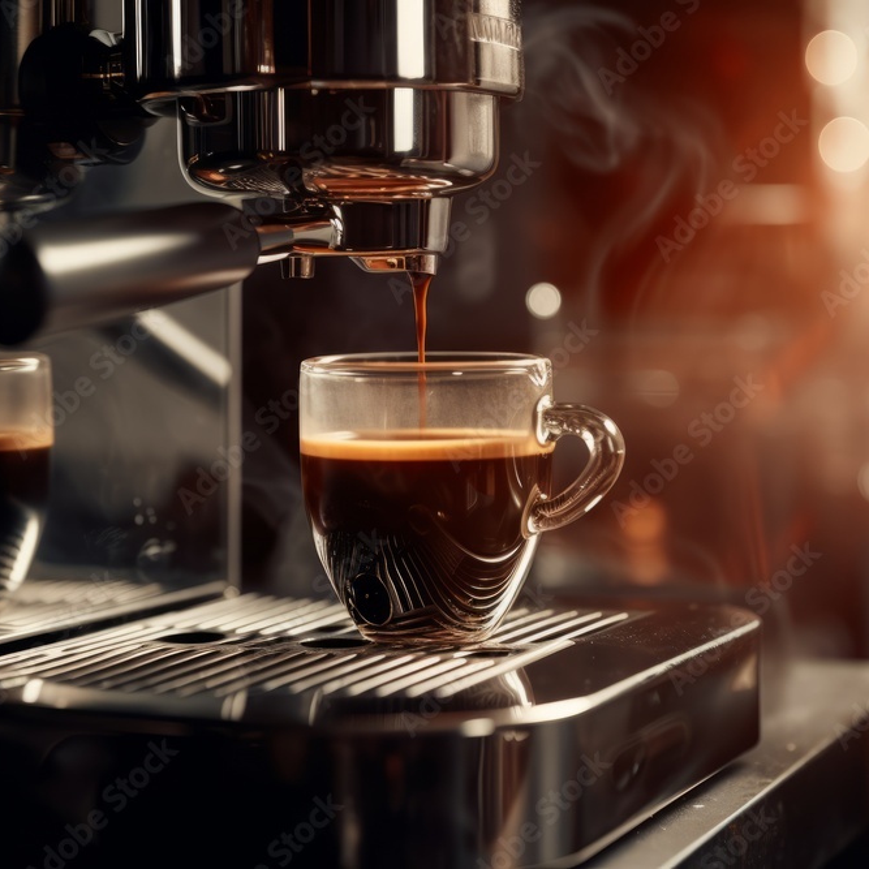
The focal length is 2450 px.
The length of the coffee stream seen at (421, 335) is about 4 centimetres.
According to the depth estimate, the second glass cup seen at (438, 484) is 63 centimetres from the camera.
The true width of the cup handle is 2 centimetres.
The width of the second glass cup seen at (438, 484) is 8 centimetres.
